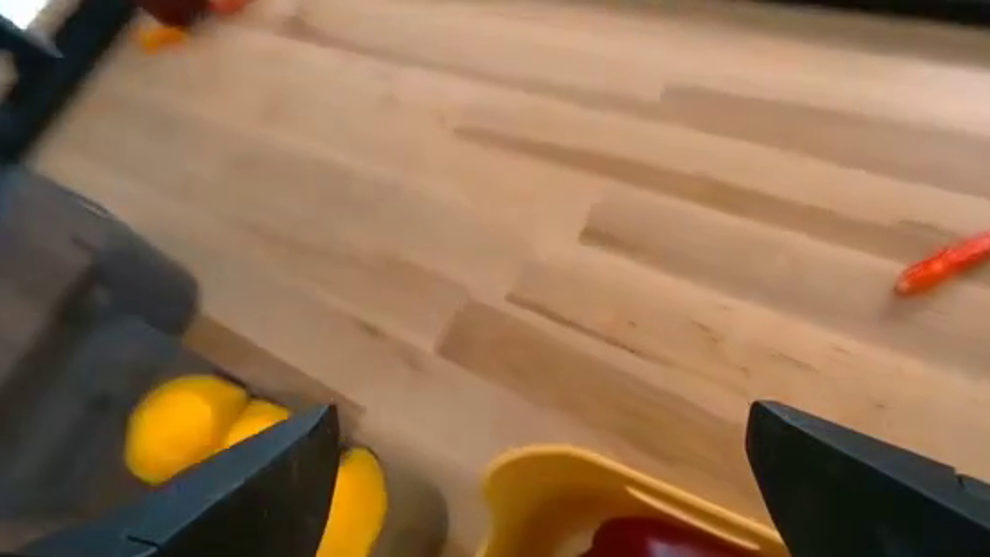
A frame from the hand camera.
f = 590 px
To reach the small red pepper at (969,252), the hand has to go right.
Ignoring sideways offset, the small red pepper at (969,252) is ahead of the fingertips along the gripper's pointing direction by 16 cm.
